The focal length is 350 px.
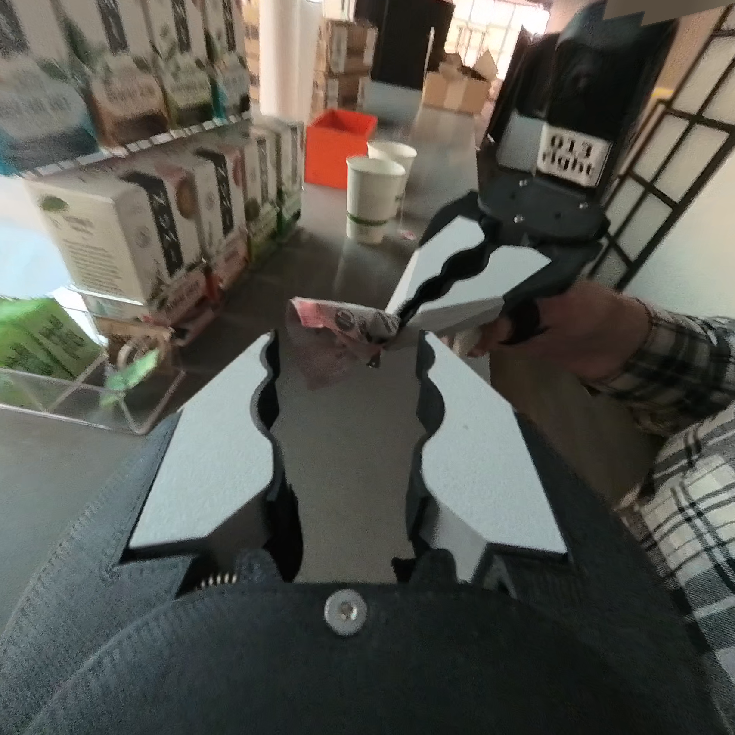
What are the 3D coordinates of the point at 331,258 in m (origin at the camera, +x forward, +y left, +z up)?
(0.525, 0.055, 0.164)

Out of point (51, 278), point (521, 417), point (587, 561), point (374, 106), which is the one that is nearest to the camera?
point (587, 561)

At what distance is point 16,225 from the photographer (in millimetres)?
459

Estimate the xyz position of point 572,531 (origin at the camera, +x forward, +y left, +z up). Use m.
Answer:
(0.065, -0.037, -0.030)

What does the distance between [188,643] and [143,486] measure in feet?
0.116

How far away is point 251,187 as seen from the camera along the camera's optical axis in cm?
39.1

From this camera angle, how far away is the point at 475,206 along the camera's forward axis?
0.225 metres

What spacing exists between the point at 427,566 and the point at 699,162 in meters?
3.155

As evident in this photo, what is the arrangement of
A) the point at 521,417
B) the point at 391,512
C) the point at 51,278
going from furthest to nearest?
the point at 51,278 > the point at 391,512 > the point at 521,417

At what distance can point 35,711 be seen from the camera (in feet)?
0.134

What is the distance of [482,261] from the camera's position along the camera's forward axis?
0.689ft

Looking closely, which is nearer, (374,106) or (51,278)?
(51,278)

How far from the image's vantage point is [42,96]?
0.232m

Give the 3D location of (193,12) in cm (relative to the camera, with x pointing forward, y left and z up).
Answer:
(34.6, 17.7, 35.8)

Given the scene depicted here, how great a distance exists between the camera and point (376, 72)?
155.89 inches

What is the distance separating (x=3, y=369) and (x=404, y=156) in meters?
0.604

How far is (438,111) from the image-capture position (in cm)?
183.1

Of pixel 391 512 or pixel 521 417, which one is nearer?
pixel 521 417

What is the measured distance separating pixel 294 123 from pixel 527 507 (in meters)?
0.547

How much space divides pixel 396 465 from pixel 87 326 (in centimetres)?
32.2

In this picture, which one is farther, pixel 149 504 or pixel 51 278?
pixel 51 278

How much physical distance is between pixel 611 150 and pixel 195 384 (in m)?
0.335

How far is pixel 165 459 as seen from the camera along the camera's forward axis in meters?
0.075
